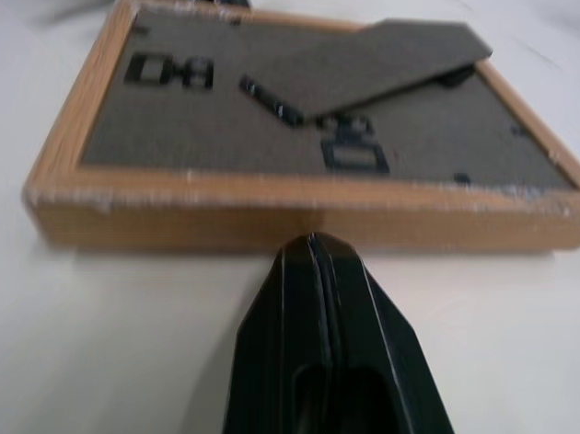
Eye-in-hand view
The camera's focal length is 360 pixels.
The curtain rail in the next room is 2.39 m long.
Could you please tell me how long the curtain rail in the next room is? The curtain rail in the next room is 2.39 m long.
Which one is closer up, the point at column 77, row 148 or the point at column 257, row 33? point at column 77, row 148
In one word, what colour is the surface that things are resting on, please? White
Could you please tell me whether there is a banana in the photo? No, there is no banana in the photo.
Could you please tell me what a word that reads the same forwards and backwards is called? A palindrome
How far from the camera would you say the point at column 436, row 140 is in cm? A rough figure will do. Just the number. 13
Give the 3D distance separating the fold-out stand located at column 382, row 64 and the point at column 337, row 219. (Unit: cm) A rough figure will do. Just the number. 9
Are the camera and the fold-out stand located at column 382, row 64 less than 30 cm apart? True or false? True.
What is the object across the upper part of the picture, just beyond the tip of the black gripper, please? It is a wooden picture frame lying face down, with its dark backing showing.
